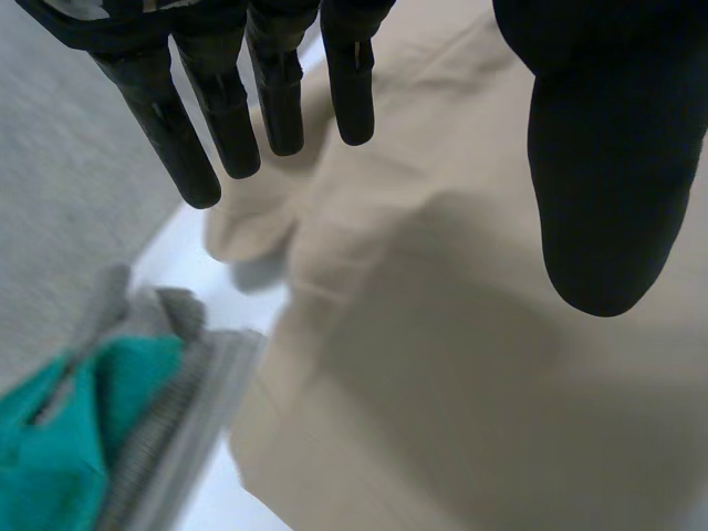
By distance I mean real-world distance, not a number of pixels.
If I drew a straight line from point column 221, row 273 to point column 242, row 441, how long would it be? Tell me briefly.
Best guess: 19.1 centimetres.
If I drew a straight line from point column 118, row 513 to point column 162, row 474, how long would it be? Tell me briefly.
Best guess: 3.1 centimetres.
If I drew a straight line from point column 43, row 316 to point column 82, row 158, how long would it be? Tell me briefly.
Best guess: 21.9 centimetres.
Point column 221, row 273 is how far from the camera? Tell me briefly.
39.9 centimetres, roughly.
